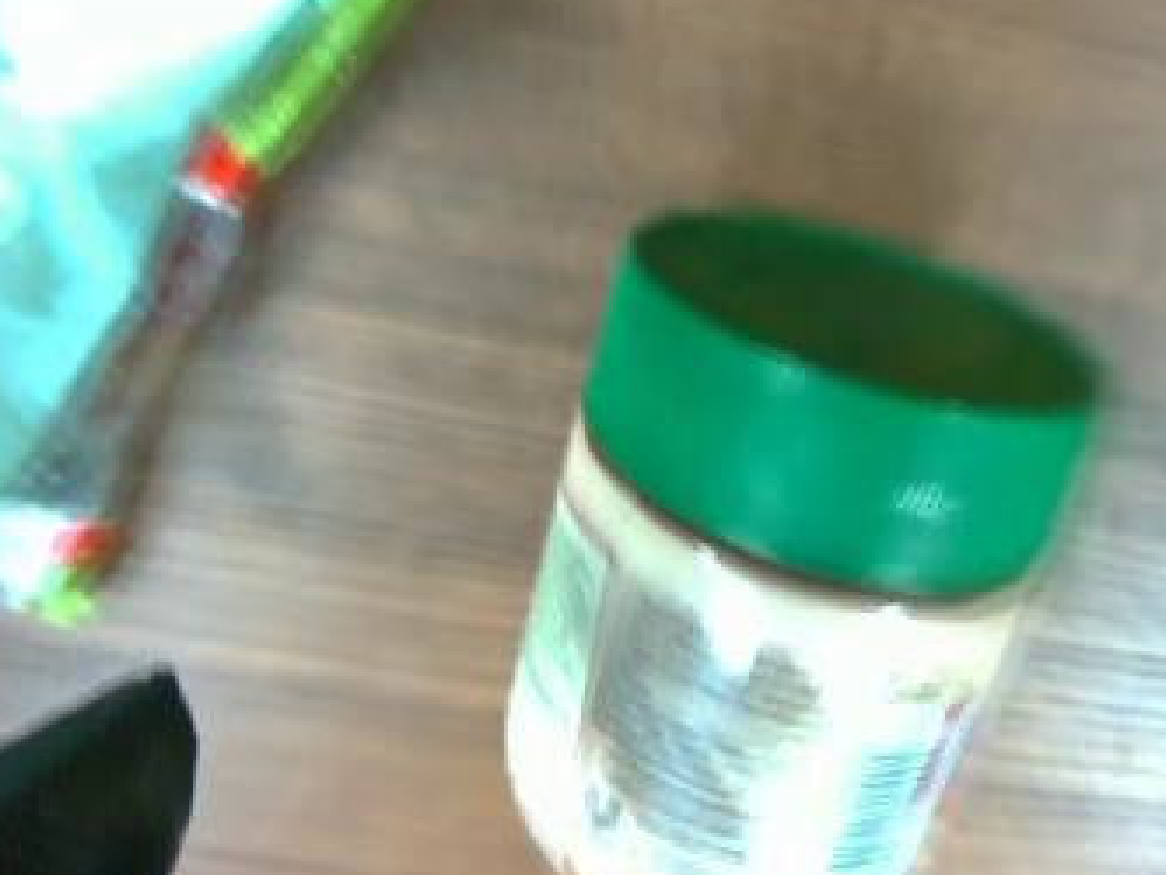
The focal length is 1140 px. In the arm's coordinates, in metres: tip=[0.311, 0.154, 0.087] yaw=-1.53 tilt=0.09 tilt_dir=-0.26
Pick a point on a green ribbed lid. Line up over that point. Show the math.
Green ribbed lid: pixel (838, 407)
Going straight down, the gripper lands at: (731, 544)
Offset right in the image ~ 0.012 m
Offset up in the image ~ 0.016 m
Image right, in the arm's axes = (cos(yaw), sin(yaw)) = (cos(-1.53), sin(-1.53)) = (0.041, -0.999)
Image up, in the arm's axes = (-sin(yaw), cos(yaw)) = (0.999, 0.041)
Move = offset right * image right + offset up * image up = 0.012 * (0.041, -0.999) + 0.016 * (0.999, 0.041) = (0.016, -0.011) m
Goal = tip + move = (0.311, 0.154) + (0.016, -0.011) = (0.327, 0.143) m
Distance to move = sqrt(0.016**2 + (-0.011)**2) = 0.019 m
Lined up already (within 0.02 m)? 0.019 < 0.02, so yes
